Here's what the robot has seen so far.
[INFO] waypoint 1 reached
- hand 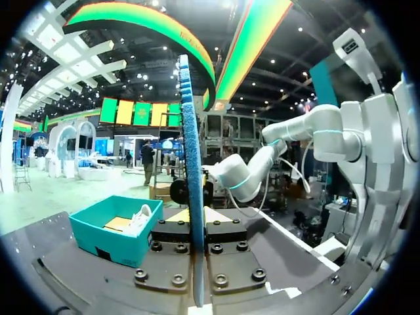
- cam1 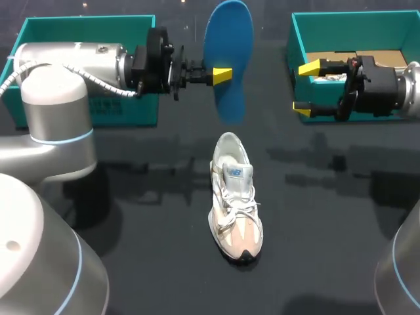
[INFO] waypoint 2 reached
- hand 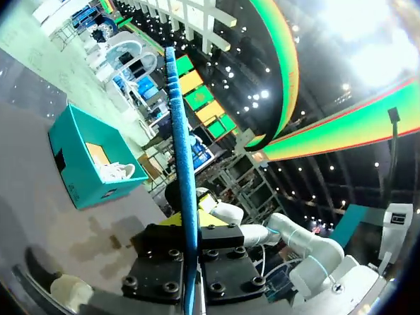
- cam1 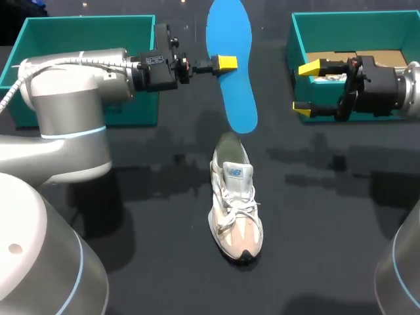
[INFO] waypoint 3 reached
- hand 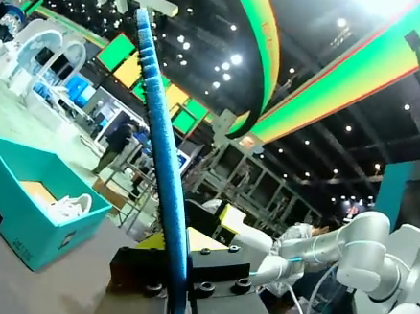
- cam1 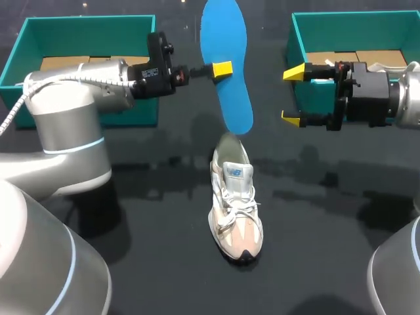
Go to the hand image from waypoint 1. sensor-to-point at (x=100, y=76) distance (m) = 4.2
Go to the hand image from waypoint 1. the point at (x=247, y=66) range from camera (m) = 3.8
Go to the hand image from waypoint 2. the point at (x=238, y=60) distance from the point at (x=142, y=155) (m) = 4.8
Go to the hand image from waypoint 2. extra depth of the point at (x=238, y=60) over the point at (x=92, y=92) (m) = 1.9
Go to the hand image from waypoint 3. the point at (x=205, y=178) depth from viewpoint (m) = 2.4
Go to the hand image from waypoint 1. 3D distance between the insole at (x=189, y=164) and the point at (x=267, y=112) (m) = 7.7
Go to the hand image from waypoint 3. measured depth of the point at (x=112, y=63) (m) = 5.9
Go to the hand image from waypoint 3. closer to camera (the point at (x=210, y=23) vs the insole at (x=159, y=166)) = insole at (x=159, y=166)
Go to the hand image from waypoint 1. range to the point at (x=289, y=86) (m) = 5.0
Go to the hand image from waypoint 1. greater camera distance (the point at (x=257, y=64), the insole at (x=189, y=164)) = point at (x=257, y=64)
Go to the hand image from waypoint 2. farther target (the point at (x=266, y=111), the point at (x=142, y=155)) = point at (x=266, y=111)
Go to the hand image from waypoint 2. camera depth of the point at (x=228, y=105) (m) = 6.9
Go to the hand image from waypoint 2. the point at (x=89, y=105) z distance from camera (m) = 2.3
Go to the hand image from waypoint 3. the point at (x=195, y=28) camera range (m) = 4.9
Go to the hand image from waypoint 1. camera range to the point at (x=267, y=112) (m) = 6.7
